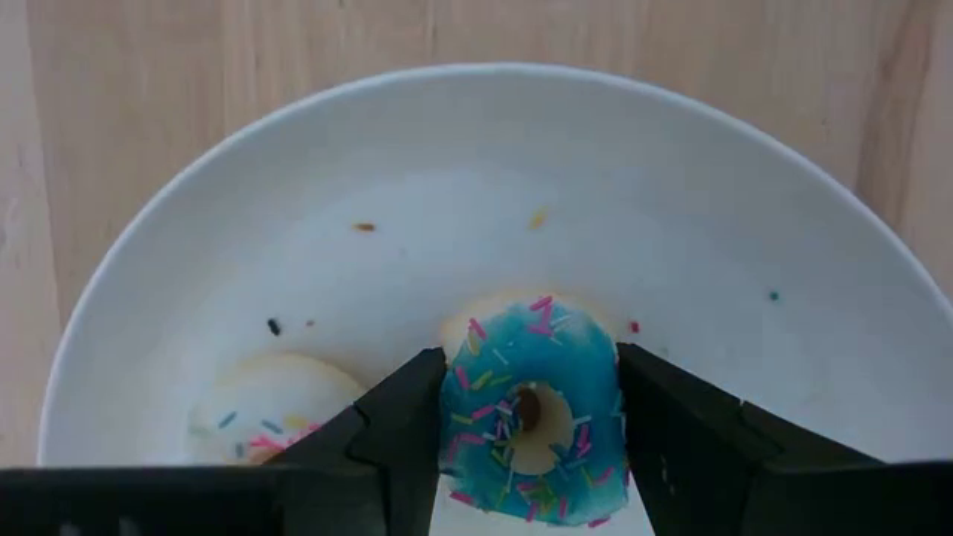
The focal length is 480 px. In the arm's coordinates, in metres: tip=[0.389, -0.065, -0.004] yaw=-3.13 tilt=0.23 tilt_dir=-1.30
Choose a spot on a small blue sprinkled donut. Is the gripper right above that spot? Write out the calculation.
Small blue sprinkled donut: pixel (529, 405)
Spot straight below the gripper: (524, 357)
Error right in the picture ≈ 0.000 m
Error up in the picture ≈ -0.004 m
Picture right, in the arm's axes = (cos(yaw), sin(yaw)) = (cos(-3.13), sin(-3.13)) = (-1.000, -0.012)
Picture up, in the arm's axes = (-sin(yaw), cos(yaw)) = (0.012, -1.000)
Move = error right · picture right + error up · picture up = 0.000 · (-1.000, -0.012) + (-0.004) · (0.012, -1.000) = (0.000, 0.004) m
Target = tip + move = (0.389, -0.065) + (0.000, 0.004) = (0.389, -0.061) m
Length of the move = √(0.000² + 0.004²) = 0.004 m
Lined up (within 0.02 m)? 0.004 < 0.02, so yes
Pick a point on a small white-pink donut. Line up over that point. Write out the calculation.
Small white-pink donut: pixel (265, 422)
Spot straight below the gripper: (524, 357)
Error right in the picture ≈ -0.052 m
Error up in the picture ≈ -0.008 m
Picture right, in the arm's axes = (cos(yaw), sin(yaw)) = (cos(-3.13), sin(-3.13)) = (-1.000, -0.012)
Picture up, in the arm's axes = (-sin(yaw), cos(yaw)) = (0.012, -1.000)
Move = error right · picture right + error up · picture up = -0.052 · (-1.000, -0.012) + (-0.008) · (0.012, -1.000) = (0.052, 0.009) m
Target = tip + move = (0.389, -0.065) + (0.052, 0.009) = (0.441, -0.056) m
Length of the move = √(0.052² + 0.009²) = 0.053 m
Lined up to begin with (within 0.02 m)? 0.053 ≥ 0.02, so no
